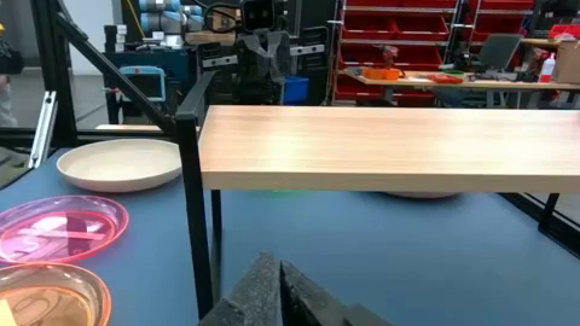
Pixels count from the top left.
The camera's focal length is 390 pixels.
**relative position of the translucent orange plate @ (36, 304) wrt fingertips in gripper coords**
178 millimetres to the left, 144 millimetres down, 182 millimetres forward

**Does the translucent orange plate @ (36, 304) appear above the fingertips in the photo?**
no

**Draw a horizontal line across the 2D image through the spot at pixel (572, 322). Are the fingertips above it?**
yes

